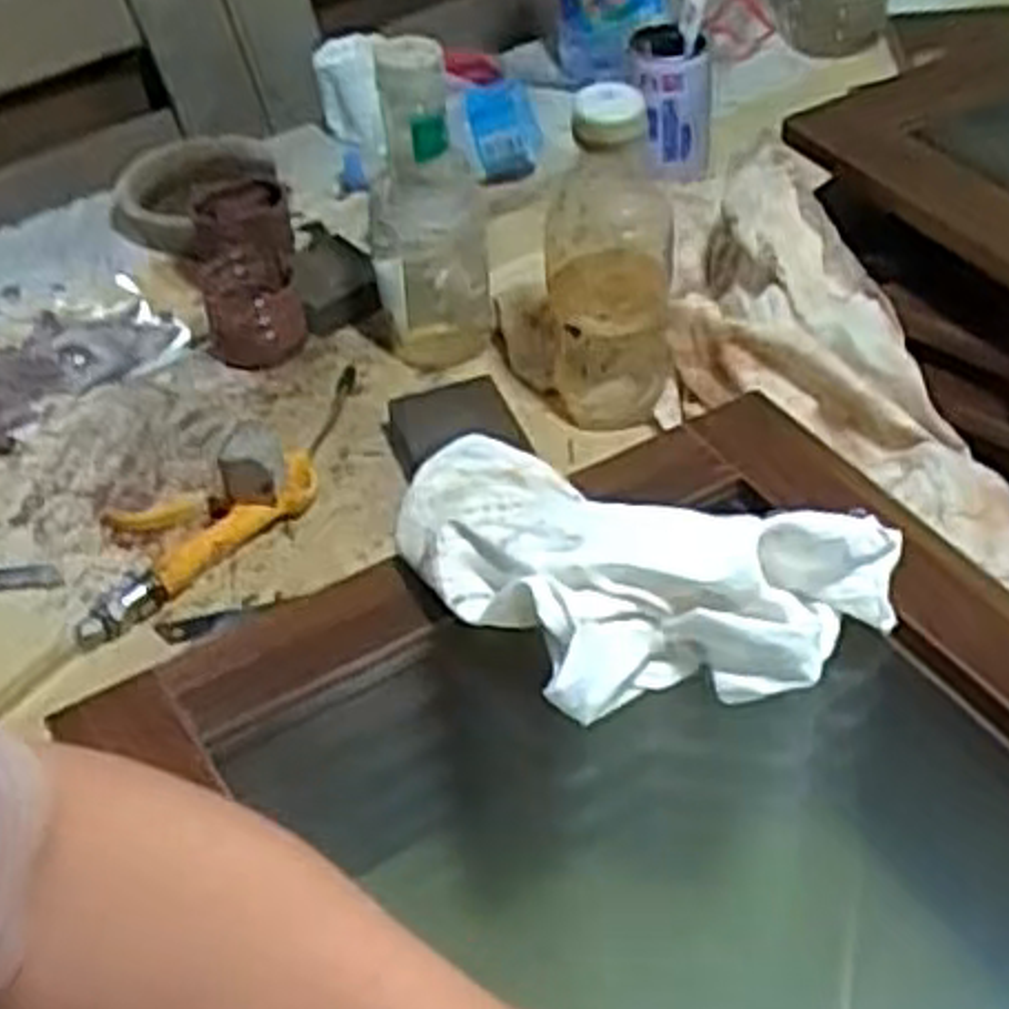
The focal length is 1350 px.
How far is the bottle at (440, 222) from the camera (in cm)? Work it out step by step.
Opposite edges: (408, 35), (440, 370)
Real size: about 20.9 cm
Size in the image = sqrt((440 - 408)^2 + (370 - 35)^2) = 337 px
Depth = focal length * real size / size in the image = 1350 * 20.9 / 337 = 83.7 cm
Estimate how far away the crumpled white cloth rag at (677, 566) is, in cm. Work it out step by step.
Opposite edges: (394, 523), (892, 629)
Real size: about 19.6 cm
Size in the image = sqrt((892 - 394)^2 + (629 - 523)^2) = 509 px
Depth = focal length * real size / size in the image = 1350 * 19.6 / 509 = 52.0 cm
